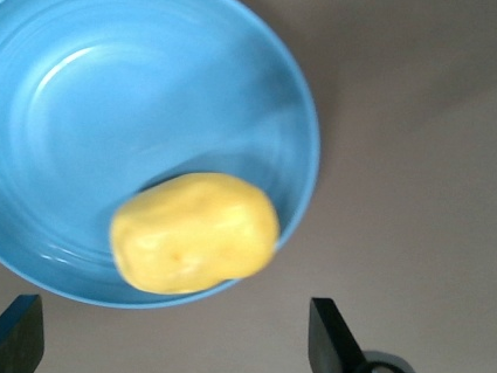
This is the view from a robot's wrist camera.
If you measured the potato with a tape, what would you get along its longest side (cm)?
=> ~8.8 centimetres
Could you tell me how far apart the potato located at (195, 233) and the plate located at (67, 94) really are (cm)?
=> ~10.0 centimetres
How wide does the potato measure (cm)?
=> ~6.0 centimetres
